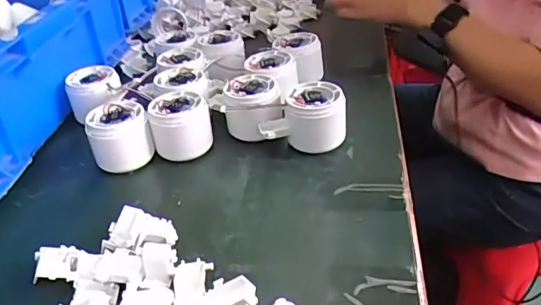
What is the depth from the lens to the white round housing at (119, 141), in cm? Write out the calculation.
Edges: (109, 102), (130, 171)
Physical span parallel to the image plane: about 7.1 cm
Apparent span = sqrt((130 - 109)^2 + (171 - 102)^2) = 72 px
Focal length: about 490 px
Depth = focal length * physical span / apparent span = 490 * 7.1 / 72 = 48.3 cm
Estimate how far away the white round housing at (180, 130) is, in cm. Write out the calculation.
Edges: (180, 90), (180, 162)
Physical span parallel to the image plane: about 7.1 cm
Apparent span = 162 - 90 = 72 px
Depth = focal length * physical span / apparent span = 490 * 7.1 / 72 = 48.3 cm
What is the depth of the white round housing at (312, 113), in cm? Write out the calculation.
Edges: (315, 81), (315, 153)
Physical span parallel to the image plane: about 7.1 cm
Apparent span = 153 - 81 = 72 px
Depth = focal length * physical span / apparent span = 490 * 7.1 / 72 = 48.3 cm
